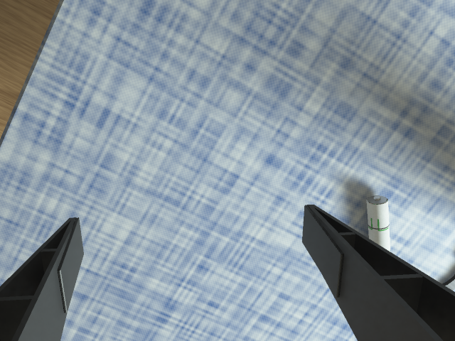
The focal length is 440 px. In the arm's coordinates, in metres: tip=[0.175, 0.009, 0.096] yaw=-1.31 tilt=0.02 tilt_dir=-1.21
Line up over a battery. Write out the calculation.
Battery: at (378, 220)
Where the gripper would land: (181, 174)
Offset right in the image ≈ 0.104 m
Offset up in the image ≈ -0.030 m
Image right, in the arm's axes = (cos(yaw), sin(yaw)) = (cos(-1.31), sin(-1.31)) = (0.258, -0.966)
Image up, in the arm's axes = (-sin(yaw), cos(yaw)) = (0.966, 0.258)
Move = offset right × image right + offset up × image up = 0.104 × (0.258, -0.966) + (-0.030) × (0.966, 0.258) = (-0.002, -0.108) m
Goal = tip + move = (0.175, 0.009) + (-0.002, -0.108) = (0.173, -0.099) m
Distance to move = √((-0.002)² + (-0.108)²) = 0.108 m
Lined up to begin with (within 0.02 m)? 0.108 ≥ 0.02, so no
